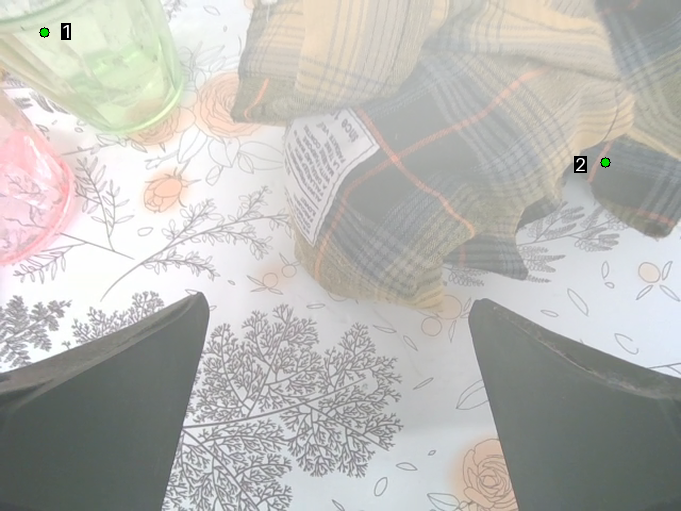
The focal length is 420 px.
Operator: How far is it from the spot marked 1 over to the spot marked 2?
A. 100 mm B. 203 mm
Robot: B. 203 mm
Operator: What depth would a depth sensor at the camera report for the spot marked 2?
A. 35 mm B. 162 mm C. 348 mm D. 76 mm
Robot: B. 162 mm
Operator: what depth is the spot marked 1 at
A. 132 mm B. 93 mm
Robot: A. 132 mm
